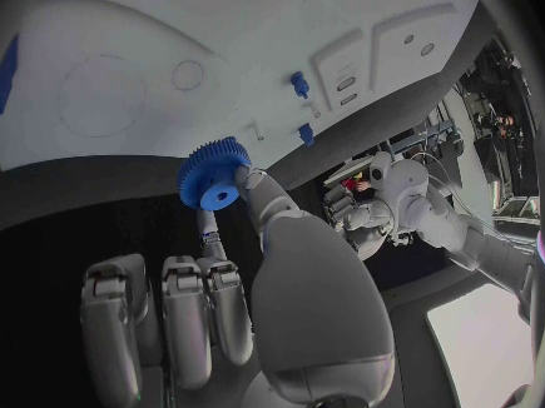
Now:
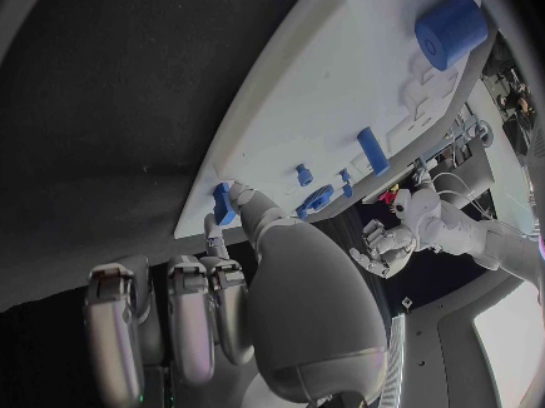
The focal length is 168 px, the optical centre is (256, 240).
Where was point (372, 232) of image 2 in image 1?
[338, 200]
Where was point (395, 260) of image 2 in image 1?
[366, 243]
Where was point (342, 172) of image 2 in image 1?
[295, 76]
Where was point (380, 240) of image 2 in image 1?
[349, 212]
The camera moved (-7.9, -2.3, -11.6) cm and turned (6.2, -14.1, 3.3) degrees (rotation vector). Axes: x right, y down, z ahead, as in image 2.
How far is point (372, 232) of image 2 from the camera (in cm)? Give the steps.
In image 1: (338, 200)
Lens distortion: too large to triangulate
Depth by eye ~ 33.8 cm
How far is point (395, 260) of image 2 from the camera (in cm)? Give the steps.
In image 1: (366, 243)
Lens distortion: too large to triangulate
Depth by eye ~ 31.0 cm
